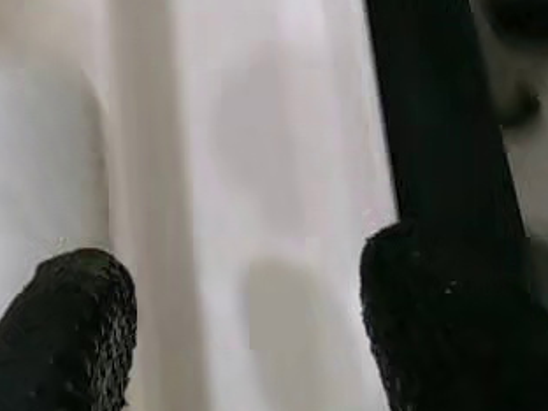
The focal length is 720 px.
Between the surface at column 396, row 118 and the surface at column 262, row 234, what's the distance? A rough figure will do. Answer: 4 centimeters
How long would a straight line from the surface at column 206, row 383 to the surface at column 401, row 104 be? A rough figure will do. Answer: Roughly 7 centimeters.
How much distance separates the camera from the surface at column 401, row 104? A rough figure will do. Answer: Approximately 16 centimeters.
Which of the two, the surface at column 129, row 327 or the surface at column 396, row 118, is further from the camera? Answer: the surface at column 396, row 118
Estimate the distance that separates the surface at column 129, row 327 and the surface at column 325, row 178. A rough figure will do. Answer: approx 6 centimeters
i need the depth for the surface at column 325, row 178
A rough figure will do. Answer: Its depth is about 15 centimeters.
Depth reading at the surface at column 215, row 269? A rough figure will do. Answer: 15 centimeters from the camera.
